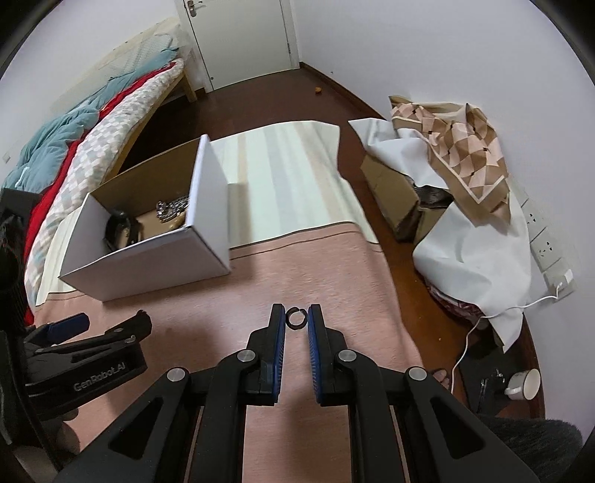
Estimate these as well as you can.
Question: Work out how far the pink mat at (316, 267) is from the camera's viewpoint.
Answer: It's 186 mm away.

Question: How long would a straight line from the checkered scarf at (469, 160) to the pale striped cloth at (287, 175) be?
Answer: Best guess: 505 mm.

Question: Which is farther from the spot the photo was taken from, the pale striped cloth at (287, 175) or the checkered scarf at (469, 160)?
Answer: The checkered scarf sits farther back.

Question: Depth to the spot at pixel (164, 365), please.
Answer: About 157 mm.

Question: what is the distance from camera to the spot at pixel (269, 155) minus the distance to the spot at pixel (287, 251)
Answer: By about 72 mm.

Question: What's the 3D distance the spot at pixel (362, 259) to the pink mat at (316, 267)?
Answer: roughly 39 mm

